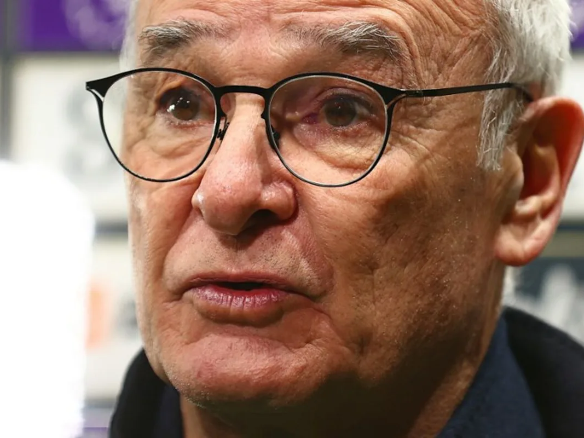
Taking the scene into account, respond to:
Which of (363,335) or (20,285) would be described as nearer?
(363,335)

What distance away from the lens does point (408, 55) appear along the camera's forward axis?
1031 mm

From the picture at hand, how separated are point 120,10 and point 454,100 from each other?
1.79 meters

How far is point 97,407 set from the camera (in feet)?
8.20

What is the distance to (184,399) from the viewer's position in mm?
1281

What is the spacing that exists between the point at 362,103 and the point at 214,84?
0.20m

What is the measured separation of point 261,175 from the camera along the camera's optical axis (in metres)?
0.98

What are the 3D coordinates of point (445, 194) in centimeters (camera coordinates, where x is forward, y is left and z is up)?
(106, -21, 3)

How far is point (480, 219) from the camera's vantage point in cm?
111

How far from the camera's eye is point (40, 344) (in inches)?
90.8

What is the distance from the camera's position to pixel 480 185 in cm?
111

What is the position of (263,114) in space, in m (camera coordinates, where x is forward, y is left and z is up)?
(1.00, 0.04, 0.13)

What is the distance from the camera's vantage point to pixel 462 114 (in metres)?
1.08

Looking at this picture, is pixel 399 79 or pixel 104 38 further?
pixel 104 38

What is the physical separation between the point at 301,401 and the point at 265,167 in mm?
299

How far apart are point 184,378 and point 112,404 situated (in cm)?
161

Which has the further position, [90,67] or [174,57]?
[90,67]

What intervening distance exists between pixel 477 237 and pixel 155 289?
0.46m

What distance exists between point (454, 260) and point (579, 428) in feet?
1.30

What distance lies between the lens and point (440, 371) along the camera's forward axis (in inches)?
44.7

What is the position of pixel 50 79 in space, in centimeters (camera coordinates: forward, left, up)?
(264, 81, 47)
